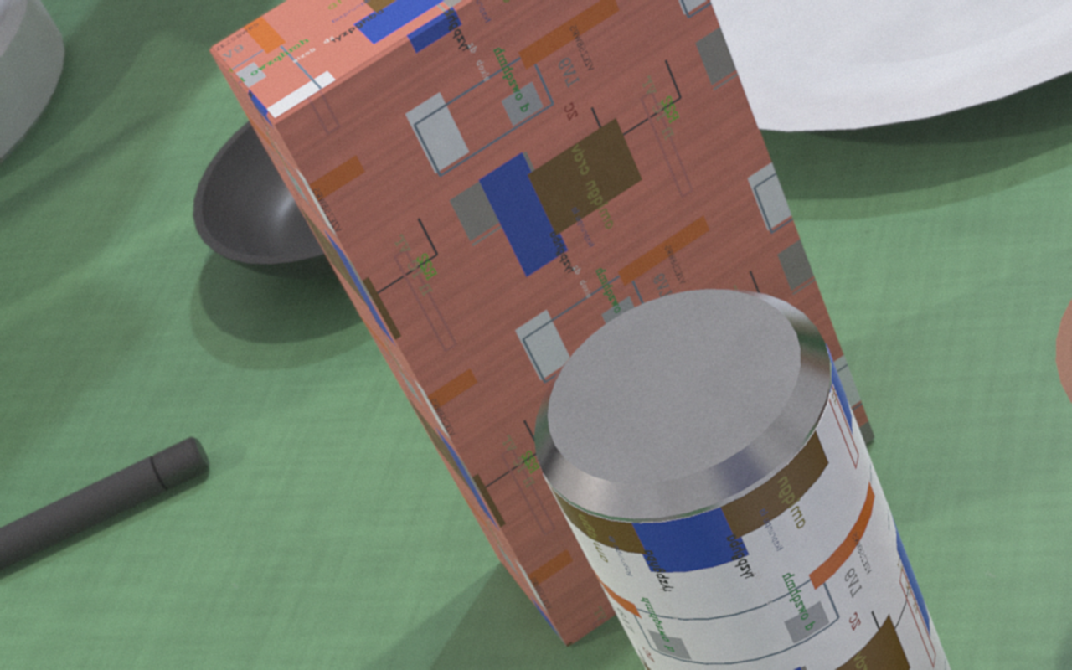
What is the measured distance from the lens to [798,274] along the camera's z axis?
1.624 feet

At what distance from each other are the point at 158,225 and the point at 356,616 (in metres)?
0.21

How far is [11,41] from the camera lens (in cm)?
77.3

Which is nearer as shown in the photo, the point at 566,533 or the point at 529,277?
the point at 529,277

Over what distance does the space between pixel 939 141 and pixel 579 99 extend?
0.19 m

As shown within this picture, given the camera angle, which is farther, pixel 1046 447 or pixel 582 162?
pixel 1046 447

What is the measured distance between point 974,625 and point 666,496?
152mm

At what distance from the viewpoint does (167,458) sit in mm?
608

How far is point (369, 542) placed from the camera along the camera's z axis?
57.1cm

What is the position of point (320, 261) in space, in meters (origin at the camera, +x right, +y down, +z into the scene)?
(-0.062, -0.021, 0.628)

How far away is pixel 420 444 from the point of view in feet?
1.94

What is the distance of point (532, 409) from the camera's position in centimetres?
47.9

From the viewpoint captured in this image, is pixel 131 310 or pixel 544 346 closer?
pixel 544 346

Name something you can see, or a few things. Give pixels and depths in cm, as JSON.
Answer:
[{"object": "box", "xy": [518, 212], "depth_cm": 45.2}]

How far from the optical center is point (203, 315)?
2.194 feet

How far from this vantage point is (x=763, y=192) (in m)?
0.48

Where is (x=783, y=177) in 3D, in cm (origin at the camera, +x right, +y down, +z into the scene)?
(7.0, -4.4, 61.7)

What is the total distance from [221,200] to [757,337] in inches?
13.07
